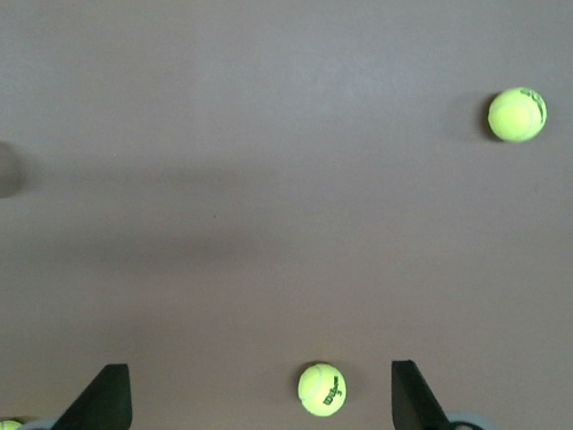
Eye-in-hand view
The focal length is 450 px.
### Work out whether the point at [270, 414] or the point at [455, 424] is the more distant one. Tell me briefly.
The point at [270, 414] is further away.

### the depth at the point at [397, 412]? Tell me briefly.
Roughly 14.3 cm from the viewpoint.

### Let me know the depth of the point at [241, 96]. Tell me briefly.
Roughly 57.3 cm from the viewpoint.

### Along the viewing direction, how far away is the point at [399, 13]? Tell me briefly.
It's about 55.5 cm away.

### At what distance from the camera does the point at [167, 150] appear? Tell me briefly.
58.5 cm, roughly.

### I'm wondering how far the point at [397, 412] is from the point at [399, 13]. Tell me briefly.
Straight line: 53.2 cm.

